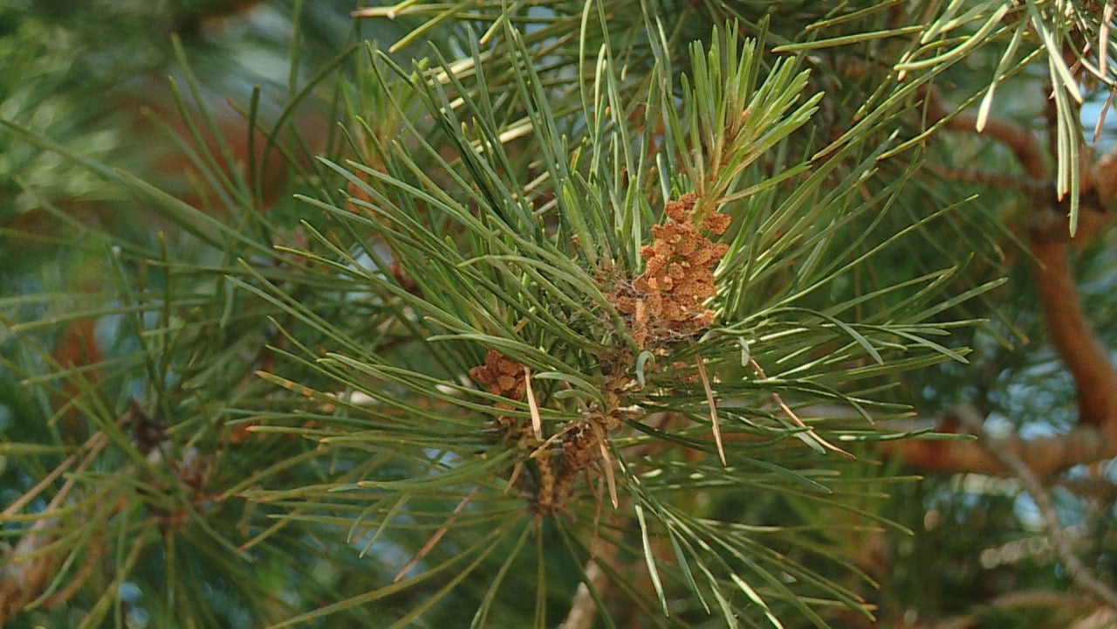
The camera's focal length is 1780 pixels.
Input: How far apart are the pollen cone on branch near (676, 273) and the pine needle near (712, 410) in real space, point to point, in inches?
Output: Roughly 1.0in in a straight line.
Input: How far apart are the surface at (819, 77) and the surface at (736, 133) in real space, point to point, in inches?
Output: Roughly 3.8in in a straight line.
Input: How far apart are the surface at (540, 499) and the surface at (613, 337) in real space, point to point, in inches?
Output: Roughly 2.4in in a straight line.
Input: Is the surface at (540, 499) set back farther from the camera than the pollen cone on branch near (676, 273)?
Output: yes
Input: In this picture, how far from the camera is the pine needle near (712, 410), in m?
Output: I'd estimate 0.311m.
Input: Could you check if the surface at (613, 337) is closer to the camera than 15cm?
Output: no
